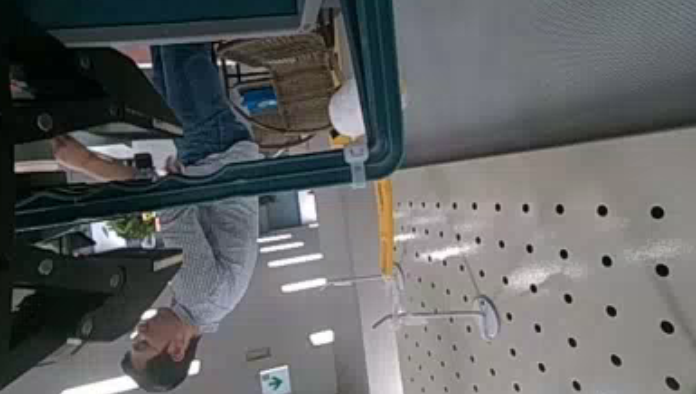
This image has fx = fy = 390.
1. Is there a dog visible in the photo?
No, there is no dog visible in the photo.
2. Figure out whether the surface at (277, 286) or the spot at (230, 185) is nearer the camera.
The spot at (230, 185).
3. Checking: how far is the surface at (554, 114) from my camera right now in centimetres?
27.8 centimetres.
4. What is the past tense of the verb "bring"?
The past tense of "bring" is "brought".
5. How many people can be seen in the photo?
One person
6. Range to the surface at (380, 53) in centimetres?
13.3 centimetres.
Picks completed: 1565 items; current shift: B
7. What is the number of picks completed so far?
1565 items
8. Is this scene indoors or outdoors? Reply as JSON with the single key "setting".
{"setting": "indoors"}
